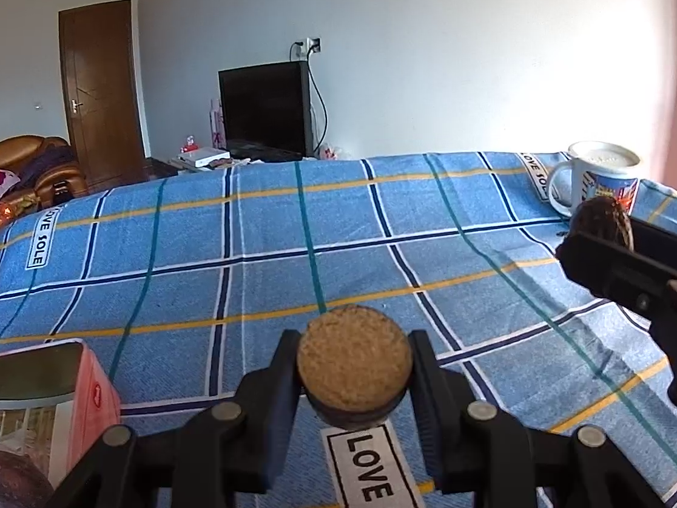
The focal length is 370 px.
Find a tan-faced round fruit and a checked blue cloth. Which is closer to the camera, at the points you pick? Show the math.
Tan-faced round fruit: at (355, 363), depth ≈ 9.9 cm
Checked blue cloth: at (255, 294), depth ≈ 29.0 cm
Comparison: 9.9 < 29.0
Answer: tan-faced round fruit
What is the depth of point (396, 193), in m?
0.394
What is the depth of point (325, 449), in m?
0.167
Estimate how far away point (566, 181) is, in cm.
41.3
